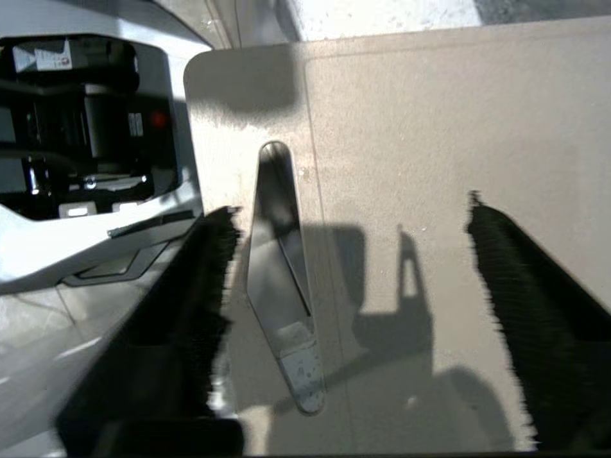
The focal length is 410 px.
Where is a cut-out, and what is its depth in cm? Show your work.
Location: (281, 256)
Endpoints: (259, 153), (293, 399)
Size in the image = √((293 − 259)² + (399 − 153)²) = 248 px
Real size ≈ 13.3 cm
Distance from the camera = focal length × real size / size in the image = 410 × 13.3 / 248 = 22.0 cm
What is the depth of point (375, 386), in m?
0.222
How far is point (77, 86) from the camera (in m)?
0.755
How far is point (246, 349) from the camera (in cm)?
21.9
